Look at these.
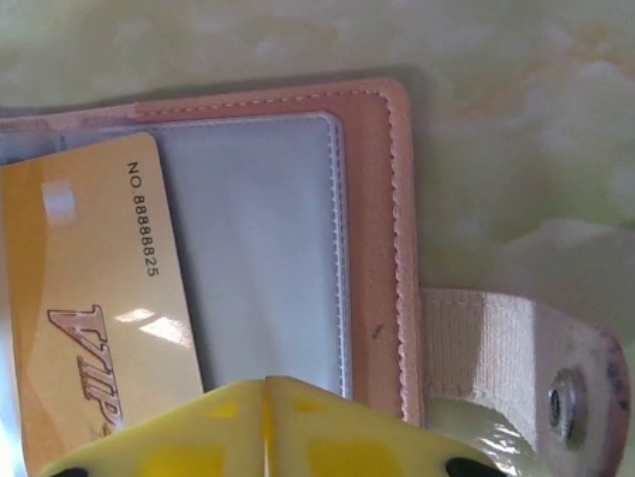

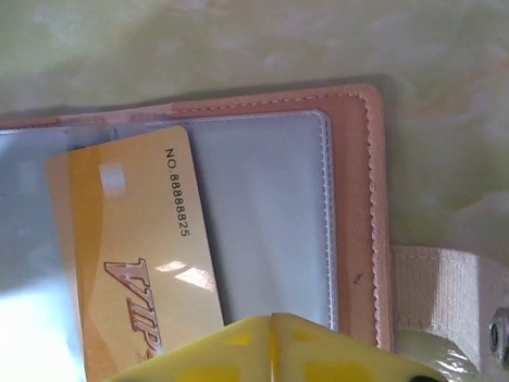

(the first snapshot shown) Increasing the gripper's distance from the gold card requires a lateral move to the right.
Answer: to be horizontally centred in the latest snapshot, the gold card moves right.
